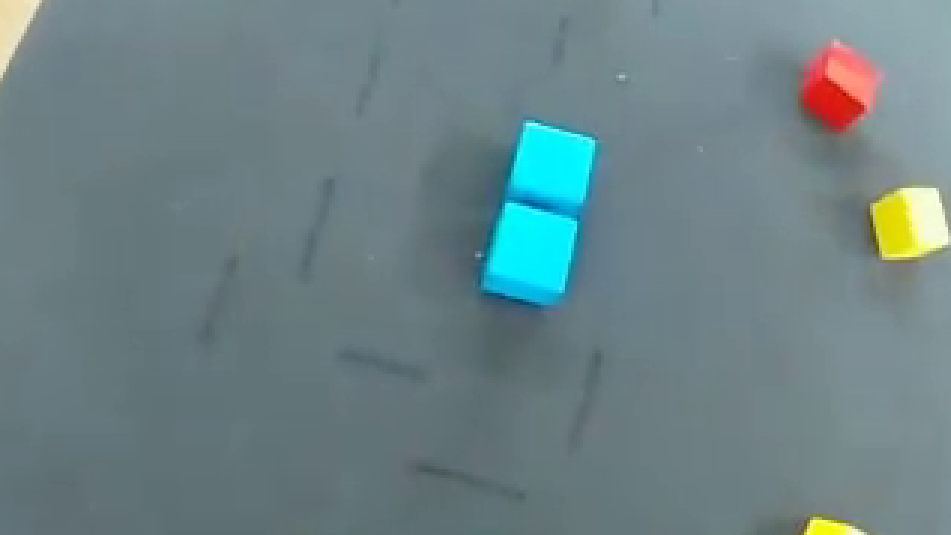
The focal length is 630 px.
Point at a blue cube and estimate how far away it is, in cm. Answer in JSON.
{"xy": [530, 255], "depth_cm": 23.6}
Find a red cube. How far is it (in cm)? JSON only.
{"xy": [841, 82], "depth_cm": 23.9}
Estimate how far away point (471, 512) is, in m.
0.253
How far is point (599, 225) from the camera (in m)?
0.266
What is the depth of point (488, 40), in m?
0.281
